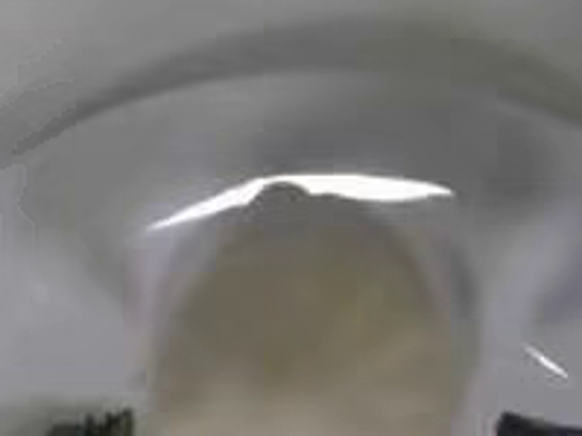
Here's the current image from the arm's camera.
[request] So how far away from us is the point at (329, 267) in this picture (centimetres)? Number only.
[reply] 26.6
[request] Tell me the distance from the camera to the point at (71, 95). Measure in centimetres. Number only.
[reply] 27.8
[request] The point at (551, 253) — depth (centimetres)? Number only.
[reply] 26.6
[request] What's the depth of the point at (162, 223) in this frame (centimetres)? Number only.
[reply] 26.2
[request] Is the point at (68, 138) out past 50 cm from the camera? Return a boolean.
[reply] false
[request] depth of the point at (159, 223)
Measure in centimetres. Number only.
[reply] 26.2
